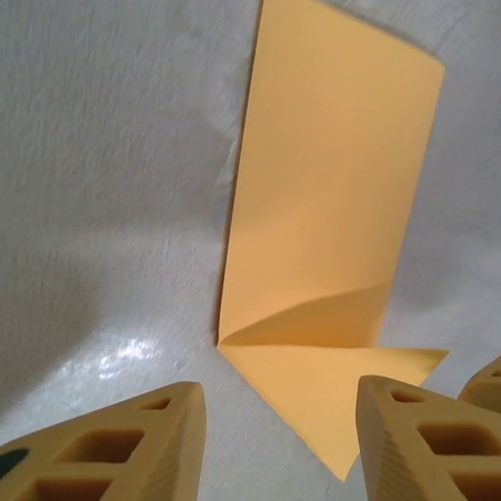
- What lateral offset do the fingertips have to make up to be aligned with the paper at (342, 97)? Use centimeters.
- right 2.1 centimetres
- How far must you still advance to be level with the paper at (342, 97)? Use centimeters.
- about 7.6 centimetres
